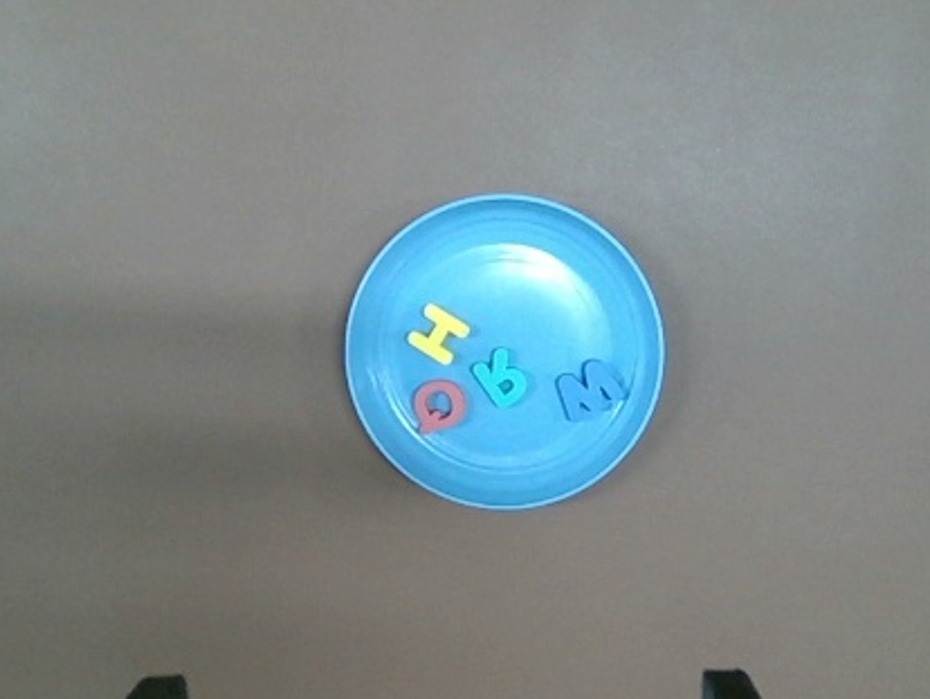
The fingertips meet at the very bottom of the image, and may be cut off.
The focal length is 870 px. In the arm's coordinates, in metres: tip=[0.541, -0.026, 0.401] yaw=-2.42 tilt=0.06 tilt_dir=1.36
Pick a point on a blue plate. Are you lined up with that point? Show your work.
Blue plate: pixel (504, 329)
Where the gripper would land: (513, 366)
Error right in the picture ≈ -0.005 m
Error up in the picture ≈ 0.023 m
Picture right, in the arm's axes = (cos(yaw), sin(yaw)) = (cos(-2.42), sin(-2.42)) = (-0.751, -0.661)
Picture up, in the arm's axes = (-sin(yaw), cos(yaw)) = (0.661, -0.751)
Move = error right × picture right + error up × picture up = -0.005 × (-0.751, -0.661) + 0.023 × (0.661, -0.751) = (0.019, -0.014) m
Goal = tip + move = (0.541, -0.026) + (0.019, -0.014) = (0.560, -0.040) m
Length of the move = √(0.019² + (-0.014)²) = 0.024 m
Lined up (within 0.02 m)? 0.024 ≥ 0.02, so no
